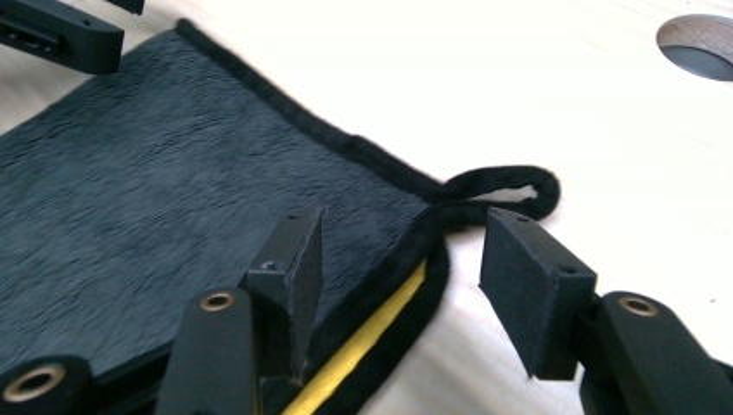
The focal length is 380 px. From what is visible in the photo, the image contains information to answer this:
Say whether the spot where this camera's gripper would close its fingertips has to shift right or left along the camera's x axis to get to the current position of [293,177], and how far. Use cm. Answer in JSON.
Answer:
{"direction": "left", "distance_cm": 3.7}

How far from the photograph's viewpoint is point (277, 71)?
192 mm

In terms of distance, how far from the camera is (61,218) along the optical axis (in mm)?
157

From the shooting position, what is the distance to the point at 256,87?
185mm

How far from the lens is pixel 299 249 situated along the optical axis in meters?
0.08

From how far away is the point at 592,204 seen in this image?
0.465 ft

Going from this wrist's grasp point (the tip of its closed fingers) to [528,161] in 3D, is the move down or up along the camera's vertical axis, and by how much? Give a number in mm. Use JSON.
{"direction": "up", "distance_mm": 25}

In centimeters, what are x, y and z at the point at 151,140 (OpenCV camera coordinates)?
(-9.9, -3.0, 17.2)

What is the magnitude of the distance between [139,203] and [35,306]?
5.1 cm

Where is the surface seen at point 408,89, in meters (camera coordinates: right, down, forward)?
(0.020, -0.056, 0.178)

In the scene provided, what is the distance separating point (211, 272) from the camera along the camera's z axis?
0.12m

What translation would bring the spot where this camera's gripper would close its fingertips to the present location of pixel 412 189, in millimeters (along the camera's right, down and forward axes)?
(7, -13, 19)

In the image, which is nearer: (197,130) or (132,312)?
(132,312)

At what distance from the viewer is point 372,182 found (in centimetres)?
13.9

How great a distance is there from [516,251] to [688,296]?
8.8 cm

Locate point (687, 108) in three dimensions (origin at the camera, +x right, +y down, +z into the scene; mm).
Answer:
(138, -43, 160)

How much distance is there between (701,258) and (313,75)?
17.5 centimetres

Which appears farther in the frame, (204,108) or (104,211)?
(204,108)

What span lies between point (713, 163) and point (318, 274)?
0.16m

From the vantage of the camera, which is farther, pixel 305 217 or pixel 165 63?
pixel 165 63

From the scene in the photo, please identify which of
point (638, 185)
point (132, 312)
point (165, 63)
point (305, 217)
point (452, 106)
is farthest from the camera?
point (165, 63)

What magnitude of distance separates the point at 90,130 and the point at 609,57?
0.823 feet

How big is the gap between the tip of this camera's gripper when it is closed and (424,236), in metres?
0.01

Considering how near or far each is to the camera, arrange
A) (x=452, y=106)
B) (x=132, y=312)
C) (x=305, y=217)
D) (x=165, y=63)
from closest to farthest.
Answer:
(x=305, y=217) < (x=132, y=312) < (x=452, y=106) < (x=165, y=63)

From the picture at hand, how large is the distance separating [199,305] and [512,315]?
63 mm

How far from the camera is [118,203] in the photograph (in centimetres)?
15.5

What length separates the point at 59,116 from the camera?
18.3 centimetres
